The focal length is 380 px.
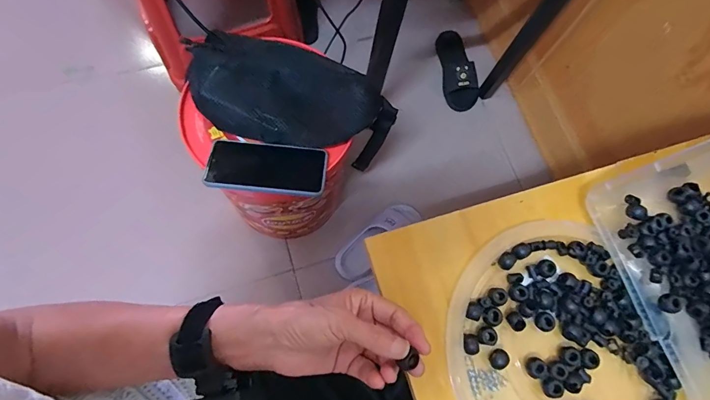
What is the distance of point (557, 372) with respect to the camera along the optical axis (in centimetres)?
33.9

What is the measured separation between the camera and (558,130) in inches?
37.89

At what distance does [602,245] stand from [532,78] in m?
0.718

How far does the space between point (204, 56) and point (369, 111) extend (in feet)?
0.826

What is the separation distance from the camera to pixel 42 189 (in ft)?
4.819

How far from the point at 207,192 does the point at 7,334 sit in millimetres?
1593

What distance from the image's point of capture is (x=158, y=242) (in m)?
2.016

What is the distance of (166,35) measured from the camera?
85.2 centimetres

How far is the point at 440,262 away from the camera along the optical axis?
0.370 metres

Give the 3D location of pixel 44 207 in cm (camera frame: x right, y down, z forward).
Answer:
(-123.0, 3.1, 150.9)

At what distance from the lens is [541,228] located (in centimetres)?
38.1

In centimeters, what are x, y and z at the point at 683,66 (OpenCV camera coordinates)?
(52.5, -21.4, 60.2)

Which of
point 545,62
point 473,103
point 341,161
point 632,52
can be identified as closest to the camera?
point 341,161

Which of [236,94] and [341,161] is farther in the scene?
[341,161]

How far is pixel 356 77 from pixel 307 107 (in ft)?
0.281

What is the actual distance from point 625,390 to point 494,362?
0.446ft

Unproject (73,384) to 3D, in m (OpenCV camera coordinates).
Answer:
(-0.214, 0.141, 0.291)

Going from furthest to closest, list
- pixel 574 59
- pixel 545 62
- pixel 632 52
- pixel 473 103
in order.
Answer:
pixel 473 103, pixel 545 62, pixel 574 59, pixel 632 52

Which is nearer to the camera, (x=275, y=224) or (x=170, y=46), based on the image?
(x=275, y=224)

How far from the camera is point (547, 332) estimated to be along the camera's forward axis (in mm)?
359

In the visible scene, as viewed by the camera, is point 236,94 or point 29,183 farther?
point 29,183

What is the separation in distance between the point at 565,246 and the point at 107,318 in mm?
417

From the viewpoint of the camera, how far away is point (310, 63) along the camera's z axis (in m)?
0.531
